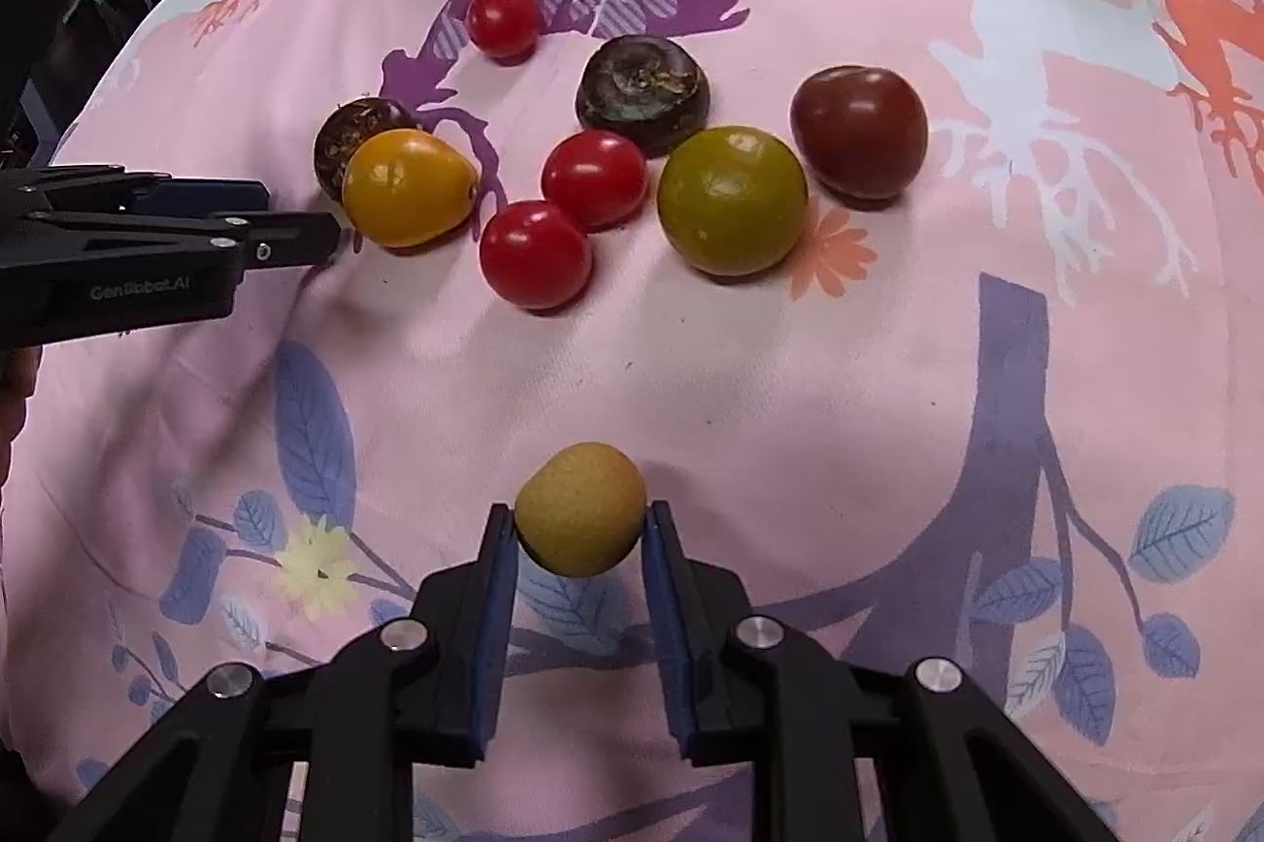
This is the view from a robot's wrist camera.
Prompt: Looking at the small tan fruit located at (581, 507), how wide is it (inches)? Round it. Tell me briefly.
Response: The breadth of the small tan fruit located at (581, 507) is about 1 in.

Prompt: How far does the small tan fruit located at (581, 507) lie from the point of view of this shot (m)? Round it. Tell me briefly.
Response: From the lens, the small tan fruit located at (581, 507) is about 0.11 m away.

